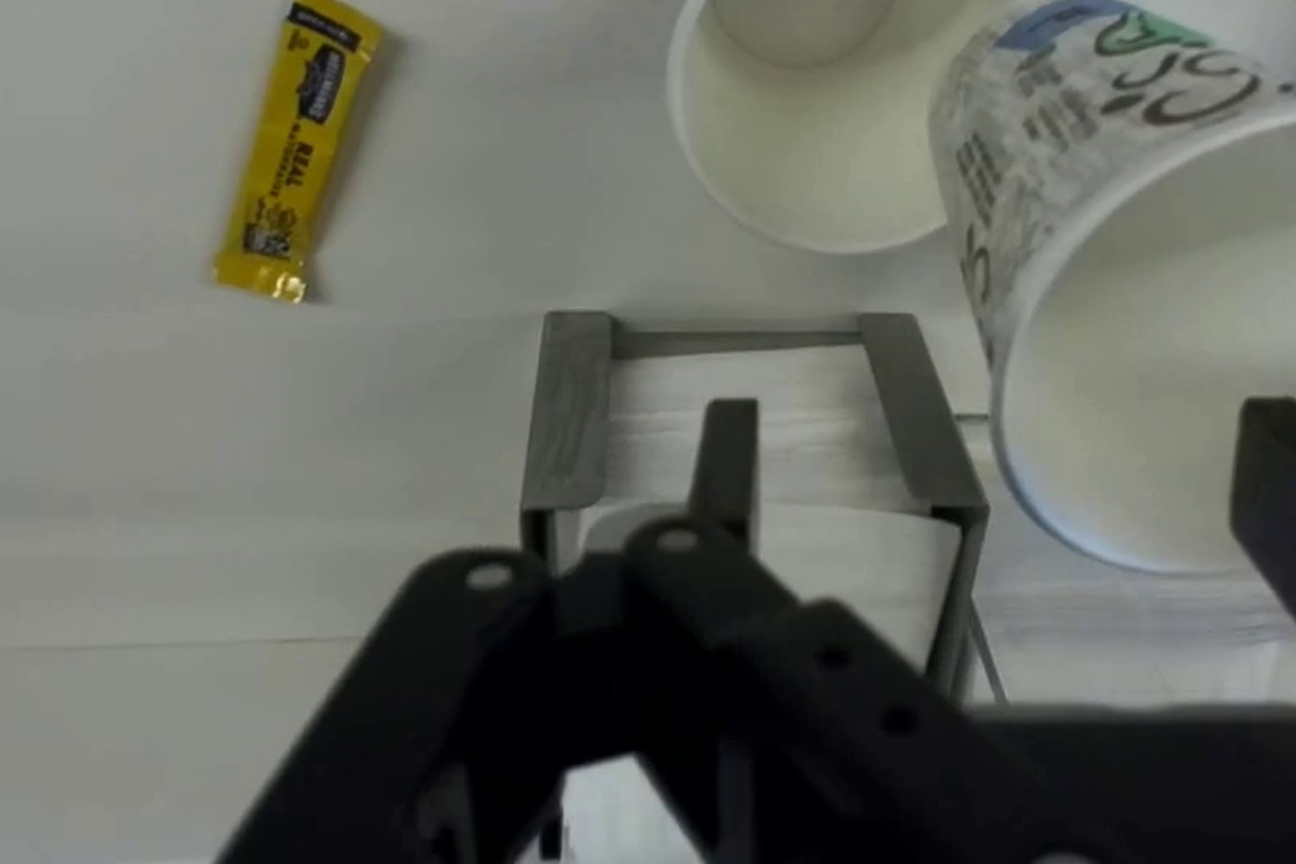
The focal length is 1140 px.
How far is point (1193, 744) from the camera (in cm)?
9.3
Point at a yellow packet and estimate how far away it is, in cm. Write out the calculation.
Pixel: (327, 44)
Endpoints: (255, 132), (336, 157)
Apparent span = √((336 - 255)² + (157 - 132)²) = 85 px
Real span ≈ 2.6 cm
Distance = focal length × real span / apparent span = 1140 × 2.6 / 85 = 34.9 cm
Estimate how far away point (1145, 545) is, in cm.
18.8
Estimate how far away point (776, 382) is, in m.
0.406
